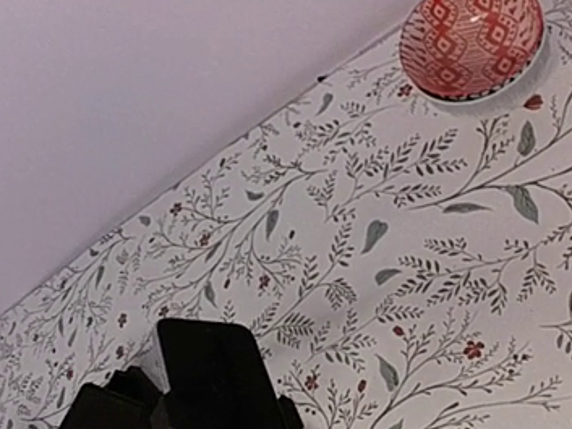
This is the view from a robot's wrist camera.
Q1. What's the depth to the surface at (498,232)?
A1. approximately 39.1 centimetres

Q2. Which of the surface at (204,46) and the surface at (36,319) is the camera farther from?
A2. the surface at (36,319)

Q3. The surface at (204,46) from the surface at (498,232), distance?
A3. approximately 33.3 centimetres

